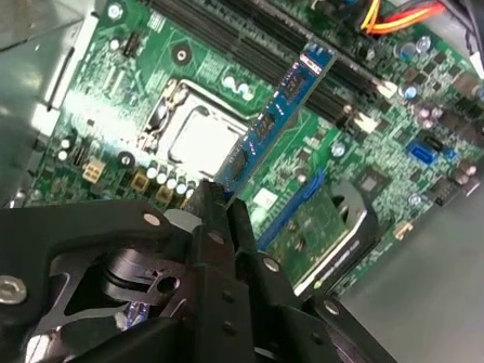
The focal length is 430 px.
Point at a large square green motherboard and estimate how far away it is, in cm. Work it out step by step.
Location: (183, 66)
Edge pixels: (78, 66), (459, 192)
Size in pixels = √((459 - 78)² + (192 - 66)²) = 401 px
Actual size ≈ 25.0 cm
Depth = focal length · actual size / size in pixels = 430 · 25.0 / 401 = 26.8 cm
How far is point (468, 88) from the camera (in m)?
0.247
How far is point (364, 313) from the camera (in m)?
0.308
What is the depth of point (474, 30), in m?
0.172
